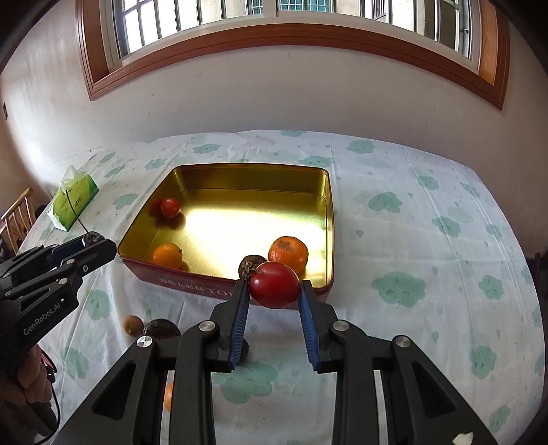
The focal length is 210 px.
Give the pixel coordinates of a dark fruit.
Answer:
[249, 265]

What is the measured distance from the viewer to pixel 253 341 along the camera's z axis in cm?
18.0

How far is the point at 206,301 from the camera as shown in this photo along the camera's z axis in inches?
8.18

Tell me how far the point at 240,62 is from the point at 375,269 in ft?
1.929

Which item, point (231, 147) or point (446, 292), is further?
point (231, 147)

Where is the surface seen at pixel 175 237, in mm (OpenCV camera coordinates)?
(-134, 7, 267)

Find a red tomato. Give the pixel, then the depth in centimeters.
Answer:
(275, 284), 10.7 centimeters

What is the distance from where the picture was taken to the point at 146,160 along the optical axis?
433 millimetres

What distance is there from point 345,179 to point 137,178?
420 mm

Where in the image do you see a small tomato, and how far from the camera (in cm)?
(170,207), 27.3 cm

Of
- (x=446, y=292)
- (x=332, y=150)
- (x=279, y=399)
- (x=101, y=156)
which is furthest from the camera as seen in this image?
(x=101, y=156)

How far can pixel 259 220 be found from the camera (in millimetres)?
280

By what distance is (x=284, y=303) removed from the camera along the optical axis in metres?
0.110

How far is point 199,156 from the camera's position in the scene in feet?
1.345

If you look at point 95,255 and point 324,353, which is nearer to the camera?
point 324,353

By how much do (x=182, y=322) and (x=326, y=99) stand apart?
59.2 centimetres

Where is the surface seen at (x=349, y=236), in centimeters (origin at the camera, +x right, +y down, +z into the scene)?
(9.6, 0.5, 25.6)

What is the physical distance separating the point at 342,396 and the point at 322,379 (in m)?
0.139

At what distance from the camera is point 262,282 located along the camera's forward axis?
0.356 ft

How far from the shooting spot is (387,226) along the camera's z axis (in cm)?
26.2
